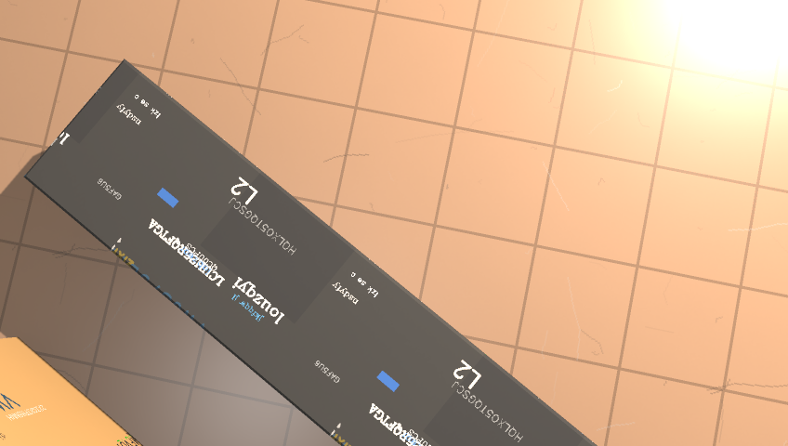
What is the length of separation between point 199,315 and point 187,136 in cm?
5.1

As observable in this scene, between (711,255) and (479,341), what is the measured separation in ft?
0.260

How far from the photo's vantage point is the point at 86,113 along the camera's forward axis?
0.226 metres

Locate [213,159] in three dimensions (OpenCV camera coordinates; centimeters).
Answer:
(-5.1, -1.8, 22.4)

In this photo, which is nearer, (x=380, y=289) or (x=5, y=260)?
(x=380, y=289)

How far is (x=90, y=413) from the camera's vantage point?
24.6 centimetres

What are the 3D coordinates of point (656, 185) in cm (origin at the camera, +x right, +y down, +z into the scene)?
(8.5, -1.2, 25.6)

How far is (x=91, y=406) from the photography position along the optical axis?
250 mm

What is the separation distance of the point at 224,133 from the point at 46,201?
63 mm

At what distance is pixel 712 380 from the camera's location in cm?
25.0

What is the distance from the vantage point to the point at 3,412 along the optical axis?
208 millimetres

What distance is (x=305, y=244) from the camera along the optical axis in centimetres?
22.1

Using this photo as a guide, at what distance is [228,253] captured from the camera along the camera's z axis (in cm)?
22.1

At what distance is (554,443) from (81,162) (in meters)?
0.153

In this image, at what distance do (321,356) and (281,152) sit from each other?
7.5cm

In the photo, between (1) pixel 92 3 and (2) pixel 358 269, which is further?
(1) pixel 92 3

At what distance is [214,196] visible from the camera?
22.3cm

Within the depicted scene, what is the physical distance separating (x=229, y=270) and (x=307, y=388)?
0.039 m

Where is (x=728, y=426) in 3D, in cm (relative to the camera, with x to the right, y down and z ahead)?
(10.5, 6.4, 24.9)

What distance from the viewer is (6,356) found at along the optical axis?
0.782 ft
